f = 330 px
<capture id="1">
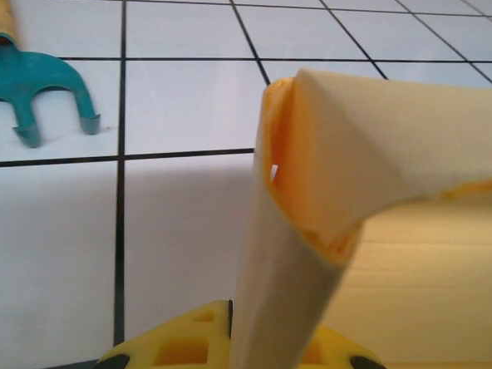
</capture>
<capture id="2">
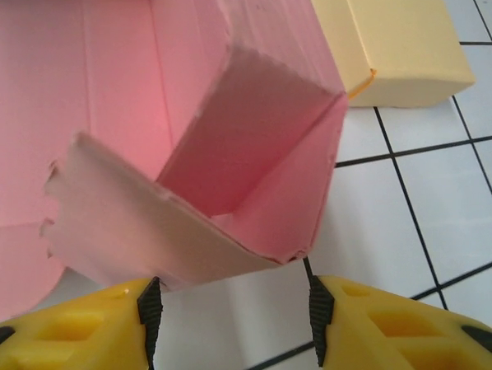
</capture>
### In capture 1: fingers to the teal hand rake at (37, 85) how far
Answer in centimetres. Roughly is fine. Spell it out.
Nineteen centimetres.

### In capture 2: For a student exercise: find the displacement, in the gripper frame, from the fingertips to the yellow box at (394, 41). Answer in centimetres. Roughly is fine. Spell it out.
Right by eleven centimetres, then up by six centimetres, then forward by seventeen centimetres.

